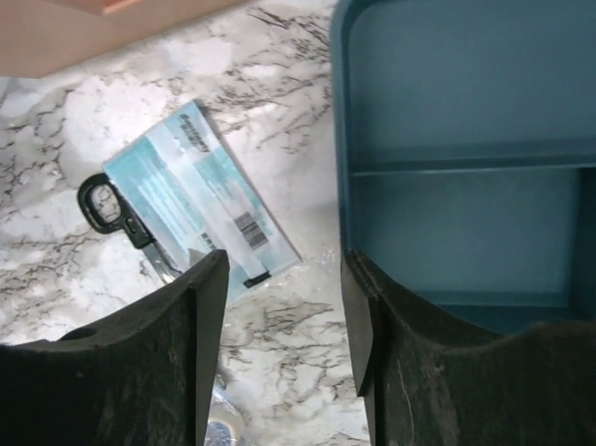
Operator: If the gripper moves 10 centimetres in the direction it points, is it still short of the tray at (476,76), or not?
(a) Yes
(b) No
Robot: b
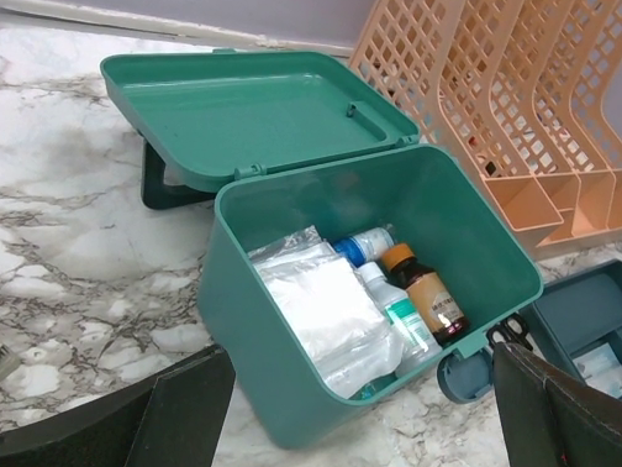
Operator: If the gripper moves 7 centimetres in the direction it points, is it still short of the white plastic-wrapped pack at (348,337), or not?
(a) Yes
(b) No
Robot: a
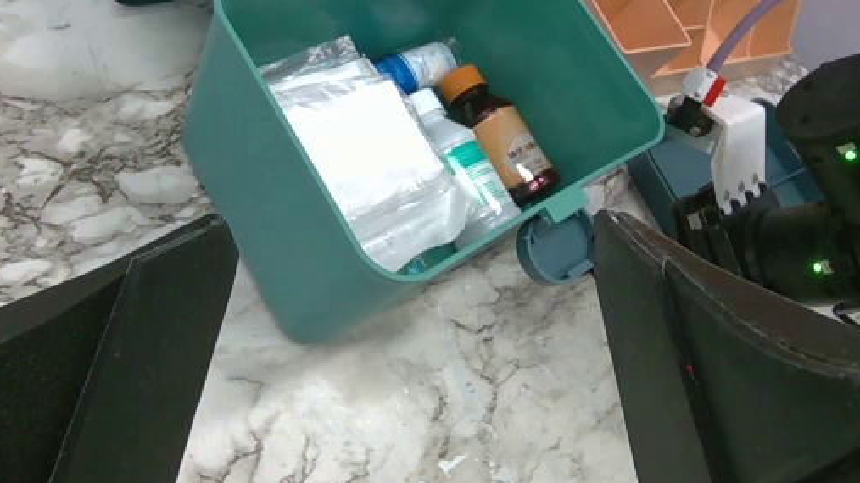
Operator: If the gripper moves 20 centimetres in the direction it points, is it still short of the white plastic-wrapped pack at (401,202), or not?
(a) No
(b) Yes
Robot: a
